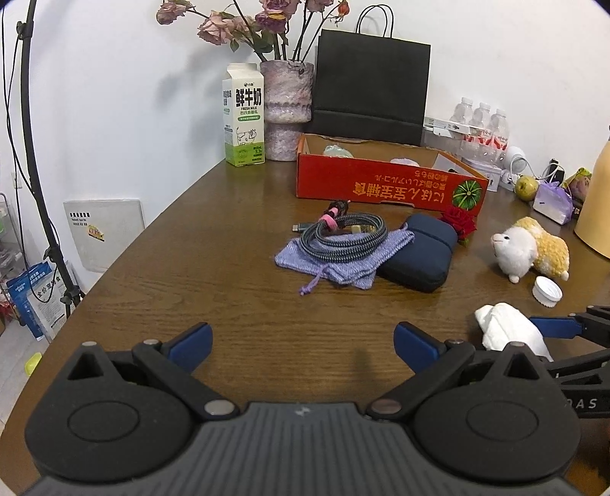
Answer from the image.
> What is the Euclidean distance between pixel column 387, row 27 and pixel column 398, row 88 in m? Round it.
about 0.22 m
> From where the camera stands, is pixel column 398, row 88 or pixel column 170, row 189 closer?
pixel column 398, row 88
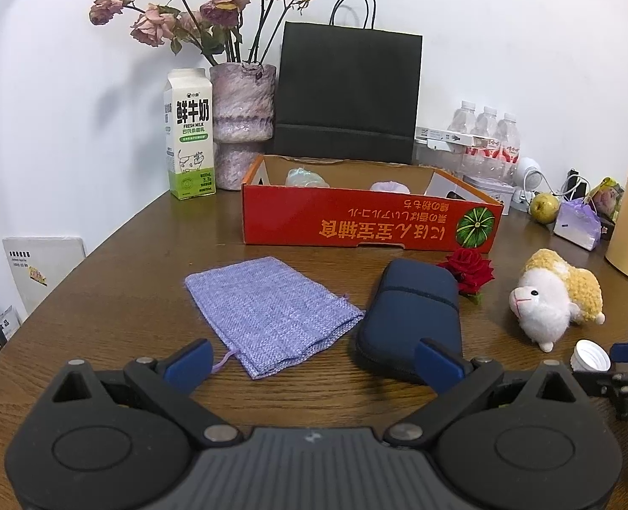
> What is the Euclidean distance between pixel column 294, row 298 and pixel column 136, row 85 in m? Round it.
about 0.66 m
> From where the camera stands, is pixel column 239, row 275 or pixel column 200, row 387 closer?
pixel column 200, row 387
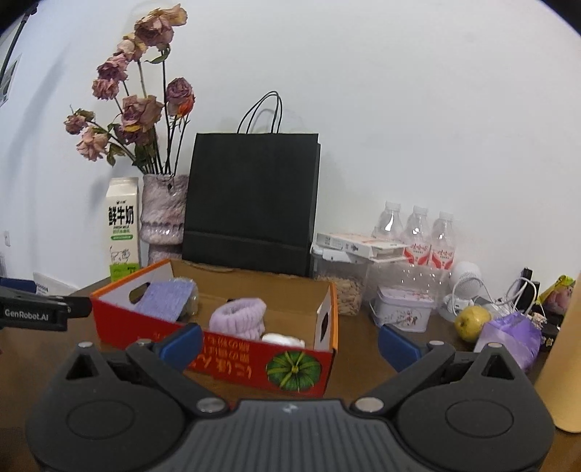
> What is the Euclidean distance between pixel column 494, row 314 and pixel column 273, row 330 in m? Round it.
about 0.45 m
> From where the camera stands, is pixel column 451, row 212 or pixel column 273, row 330 closer?
pixel column 273, row 330
